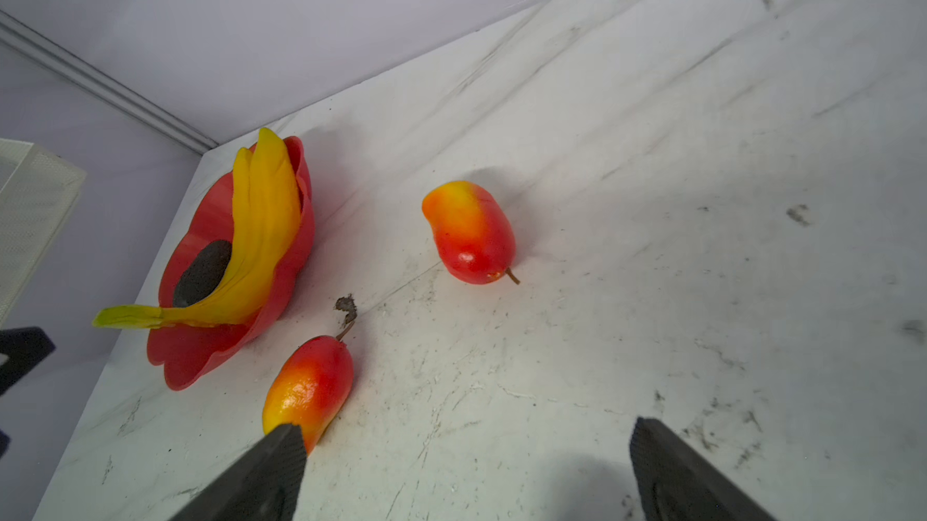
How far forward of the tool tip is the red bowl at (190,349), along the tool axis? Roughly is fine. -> 20cm ahead.
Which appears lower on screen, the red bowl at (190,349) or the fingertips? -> The fingertips are lower in the picture.
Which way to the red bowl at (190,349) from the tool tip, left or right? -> From what I can see, left.
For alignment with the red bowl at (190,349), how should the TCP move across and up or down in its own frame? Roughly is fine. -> Go 27cm left and 16cm down.
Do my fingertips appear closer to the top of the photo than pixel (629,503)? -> Yes.
